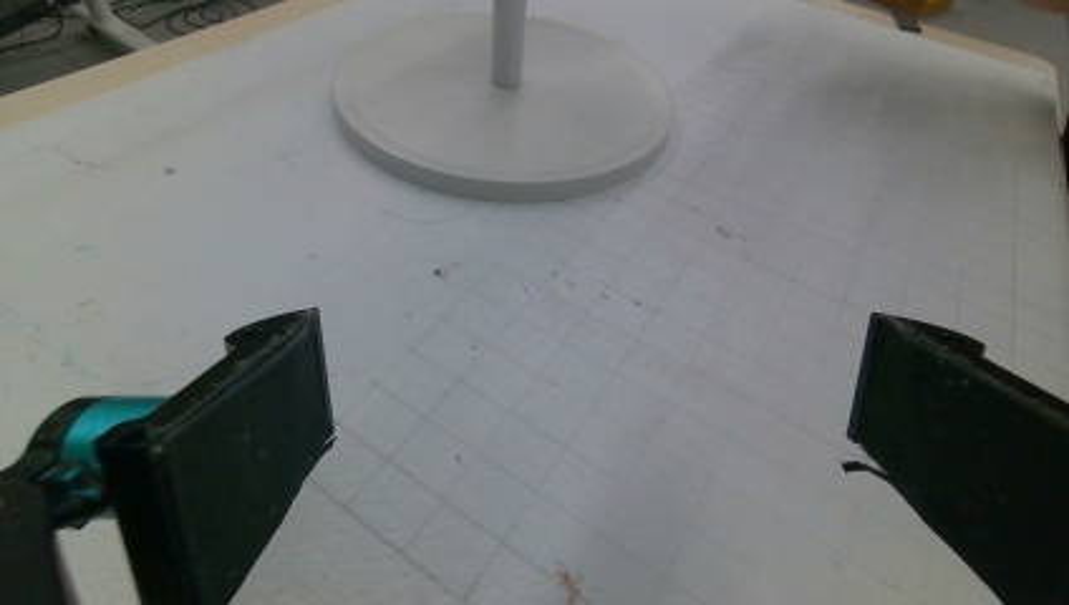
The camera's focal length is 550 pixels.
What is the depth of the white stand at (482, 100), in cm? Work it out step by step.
True size ≈ 20.6 cm
Endpoints: (334, 100), (671, 100)
Size in pixels = 671 − 334 = 337 px
Distance = focal length × true size ÷ size in pixels = 550 × 20.6 ÷ 337 = 33.6 cm
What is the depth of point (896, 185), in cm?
32.8
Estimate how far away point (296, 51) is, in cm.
36.9
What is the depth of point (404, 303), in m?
0.232
